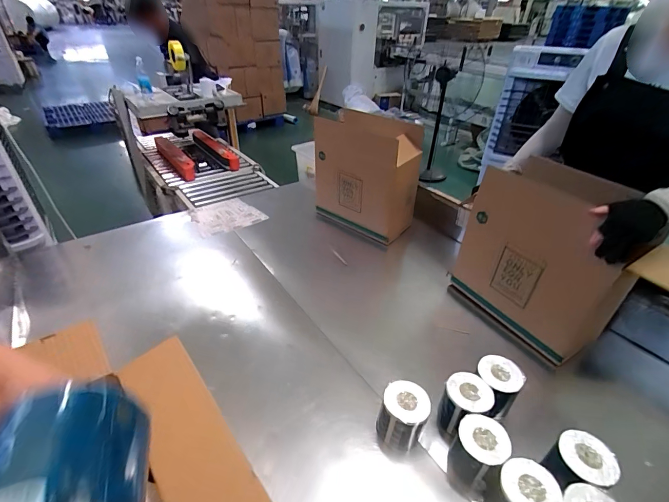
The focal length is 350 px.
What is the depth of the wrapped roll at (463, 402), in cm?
75.6
